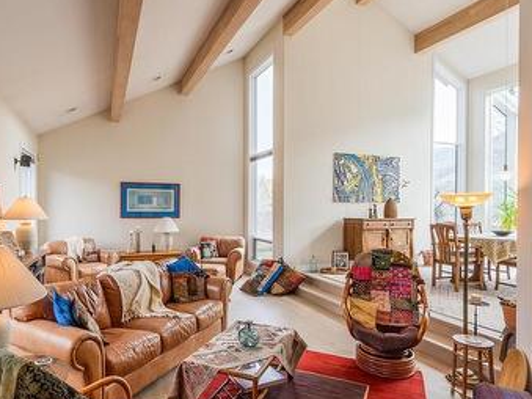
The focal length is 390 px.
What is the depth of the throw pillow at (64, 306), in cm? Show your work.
Opposite edges: (55, 290), (61, 325)
True size ≈ 24.3 cm
Size in the image = √((61 - 55)² + (325 - 290)²) = 36 px
Distance from the camera = focal length · true size / size in the image = 390 · 24.3 / 36 = 263.2 cm
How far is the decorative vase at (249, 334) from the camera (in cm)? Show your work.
Opposite edges: (248, 320), (248, 348)
True size ≈ 19.0 cm
Size in the image = 348 - 320 = 28 px
Distance from the camera = focal length · true size / size in the image = 390 · 19.0 / 28 = 264.6 cm
